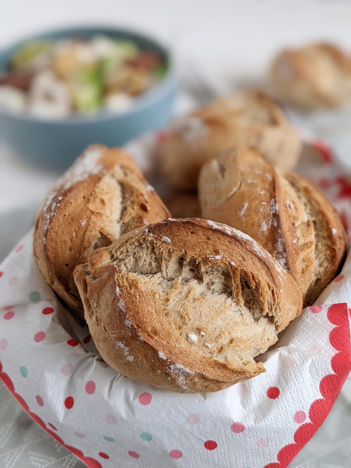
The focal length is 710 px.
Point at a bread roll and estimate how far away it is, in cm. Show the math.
Position in the image: (187, 305)
Endpoints: (82, 297), (299, 310)
Span in pixels = sqrt((299 - 82)**2 + (310 - 297)**2) = 217 px
Actual span ~ 9.8 cm
Distance from the camera = focal length * actual span / span in pixels = 710 * 9.8 / 217 = 32.1 cm
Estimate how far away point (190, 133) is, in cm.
45.1
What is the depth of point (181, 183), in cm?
45.4
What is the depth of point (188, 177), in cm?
45.0
